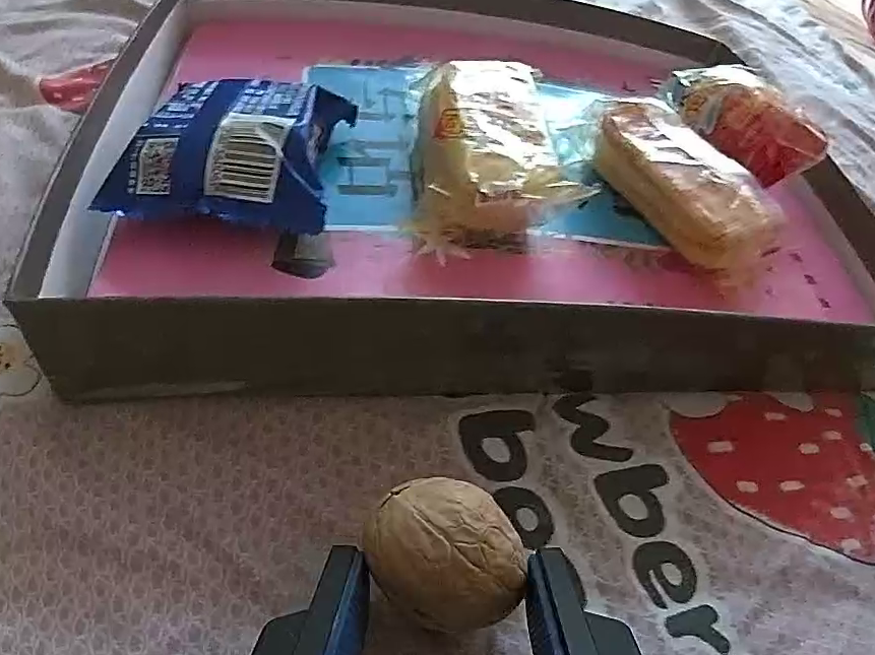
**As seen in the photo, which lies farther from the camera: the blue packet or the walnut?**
blue packet

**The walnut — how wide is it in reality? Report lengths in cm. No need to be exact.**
3

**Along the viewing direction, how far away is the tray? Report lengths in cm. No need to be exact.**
16

